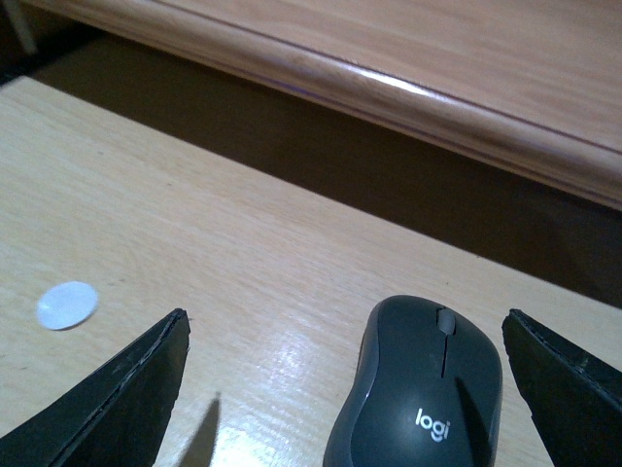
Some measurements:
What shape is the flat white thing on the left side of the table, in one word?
Round
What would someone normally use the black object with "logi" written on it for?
Moving a computer's cursor
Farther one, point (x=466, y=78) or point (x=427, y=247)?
point (x=427, y=247)
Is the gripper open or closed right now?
It's open
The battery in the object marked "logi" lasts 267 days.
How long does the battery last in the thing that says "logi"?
Its battery lasts 267 days.
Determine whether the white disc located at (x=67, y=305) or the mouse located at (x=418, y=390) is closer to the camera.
the mouse
